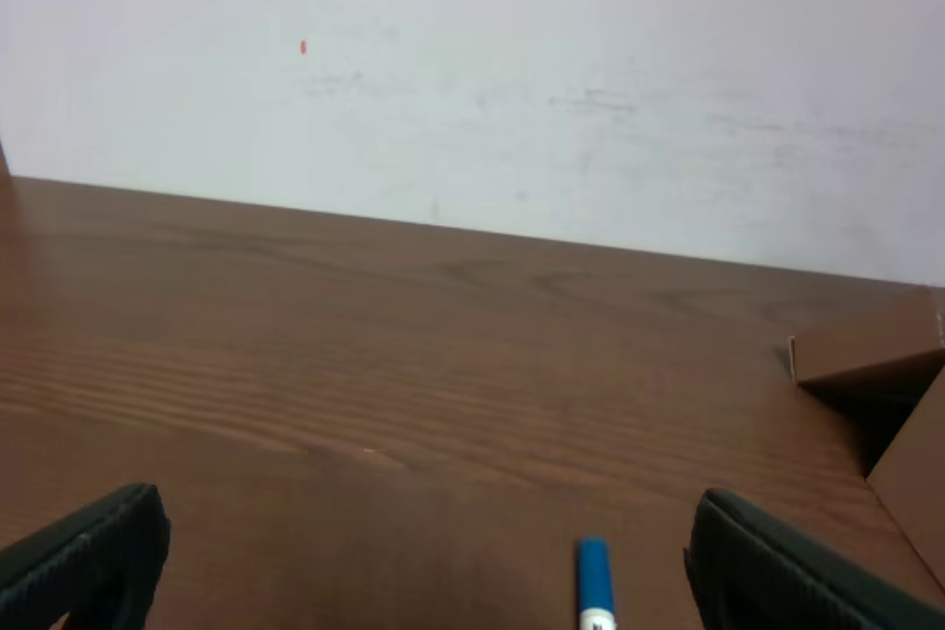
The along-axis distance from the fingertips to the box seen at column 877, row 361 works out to 22.7 centimetres.
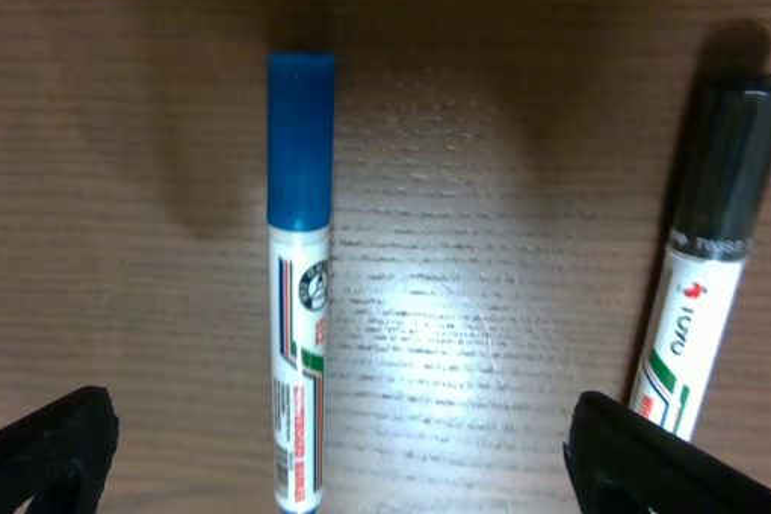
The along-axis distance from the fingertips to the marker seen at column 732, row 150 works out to 2.9 centimetres.
